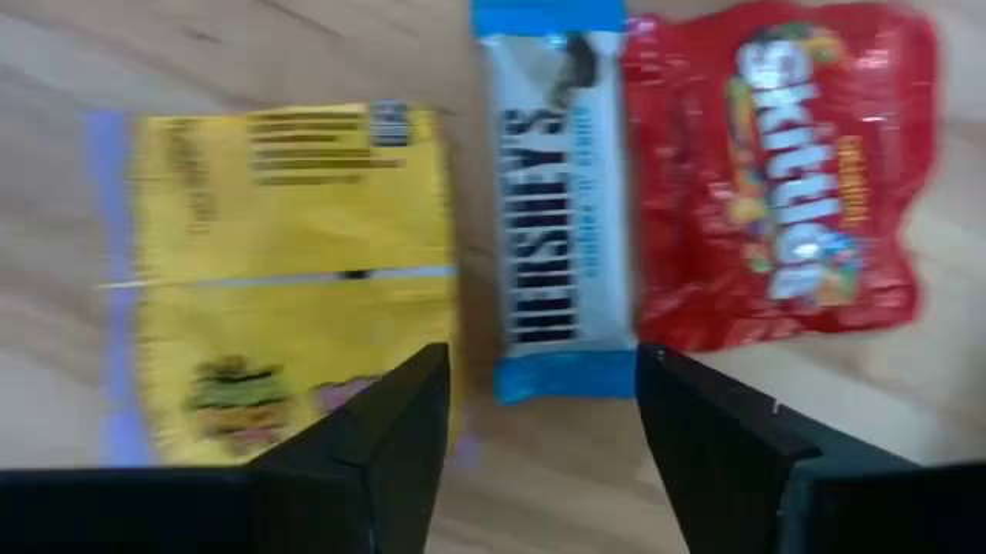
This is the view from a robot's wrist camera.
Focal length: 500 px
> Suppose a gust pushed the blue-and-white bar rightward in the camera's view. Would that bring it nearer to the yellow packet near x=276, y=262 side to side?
No.
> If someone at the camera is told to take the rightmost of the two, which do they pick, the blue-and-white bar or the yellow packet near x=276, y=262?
The blue-and-white bar.
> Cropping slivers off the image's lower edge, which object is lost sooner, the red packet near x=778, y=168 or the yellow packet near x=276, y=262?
The yellow packet.
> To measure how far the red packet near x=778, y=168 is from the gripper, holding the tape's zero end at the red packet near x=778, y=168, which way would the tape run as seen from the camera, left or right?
Left.
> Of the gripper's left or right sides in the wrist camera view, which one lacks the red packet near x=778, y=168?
Left.
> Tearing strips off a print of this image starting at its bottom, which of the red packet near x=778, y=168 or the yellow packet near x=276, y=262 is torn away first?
The yellow packet.
